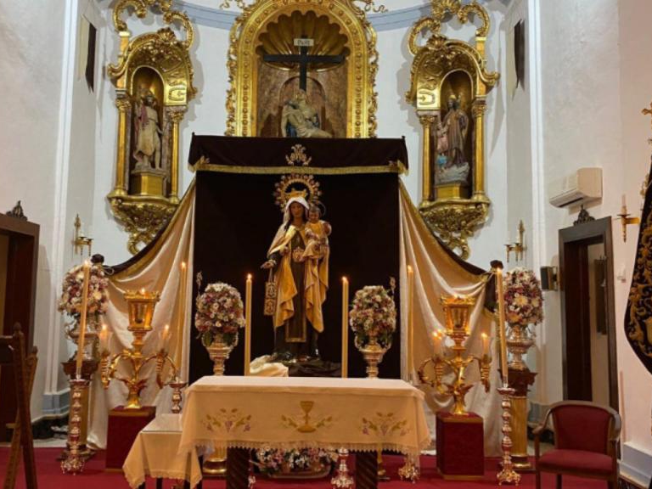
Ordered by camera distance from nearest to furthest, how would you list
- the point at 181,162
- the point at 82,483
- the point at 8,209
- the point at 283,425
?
the point at 283,425 < the point at 82,483 < the point at 8,209 < the point at 181,162

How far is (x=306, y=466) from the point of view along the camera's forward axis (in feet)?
20.8

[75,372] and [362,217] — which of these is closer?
[75,372]

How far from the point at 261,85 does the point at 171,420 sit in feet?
21.3

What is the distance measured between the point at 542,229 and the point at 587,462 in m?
4.12

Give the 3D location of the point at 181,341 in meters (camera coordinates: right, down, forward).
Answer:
(-1.65, 1.11, 7.69)

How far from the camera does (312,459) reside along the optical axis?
250 inches

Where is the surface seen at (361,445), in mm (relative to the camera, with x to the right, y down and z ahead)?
(229, 1314, 4463)

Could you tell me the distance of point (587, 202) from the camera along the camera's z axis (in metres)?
7.48

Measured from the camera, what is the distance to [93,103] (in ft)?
31.4

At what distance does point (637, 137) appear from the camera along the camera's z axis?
20.1ft

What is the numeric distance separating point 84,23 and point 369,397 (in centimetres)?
715

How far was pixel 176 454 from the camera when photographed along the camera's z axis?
15.4 feet

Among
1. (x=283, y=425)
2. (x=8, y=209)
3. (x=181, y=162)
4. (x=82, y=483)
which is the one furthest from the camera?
(x=181, y=162)

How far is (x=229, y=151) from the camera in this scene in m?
7.75

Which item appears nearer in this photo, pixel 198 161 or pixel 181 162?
pixel 198 161

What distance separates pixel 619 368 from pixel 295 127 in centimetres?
565

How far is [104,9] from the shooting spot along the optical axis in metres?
9.95

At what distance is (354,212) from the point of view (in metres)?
8.10

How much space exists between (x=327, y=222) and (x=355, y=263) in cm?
69

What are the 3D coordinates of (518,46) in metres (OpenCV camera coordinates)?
(2.65, -2.74, 9.54)

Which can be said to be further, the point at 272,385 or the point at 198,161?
the point at 198,161

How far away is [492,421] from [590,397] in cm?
121
